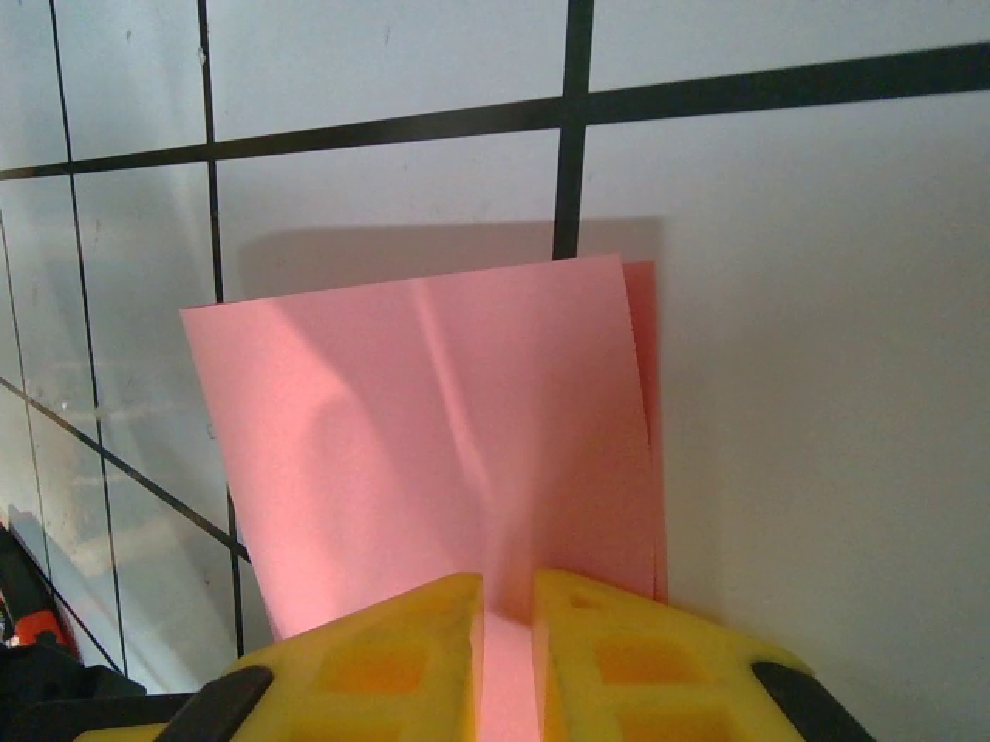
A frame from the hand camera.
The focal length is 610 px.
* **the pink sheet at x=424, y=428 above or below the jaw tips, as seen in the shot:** above
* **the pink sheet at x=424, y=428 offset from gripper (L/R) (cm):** left: 1.4
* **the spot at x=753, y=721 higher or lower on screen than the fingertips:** lower
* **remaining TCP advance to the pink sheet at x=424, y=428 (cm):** 1.9
